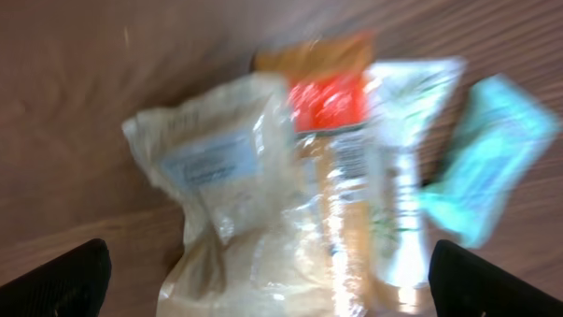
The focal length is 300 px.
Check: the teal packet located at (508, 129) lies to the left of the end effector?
No
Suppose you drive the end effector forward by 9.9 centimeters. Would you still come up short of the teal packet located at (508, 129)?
Yes
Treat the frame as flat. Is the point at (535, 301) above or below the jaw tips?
Below
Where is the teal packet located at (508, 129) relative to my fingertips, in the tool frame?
Right 19.8 centimeters; down 2.0 centimeters; forward 15.6 centimeters
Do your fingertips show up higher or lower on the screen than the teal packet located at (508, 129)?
Lower
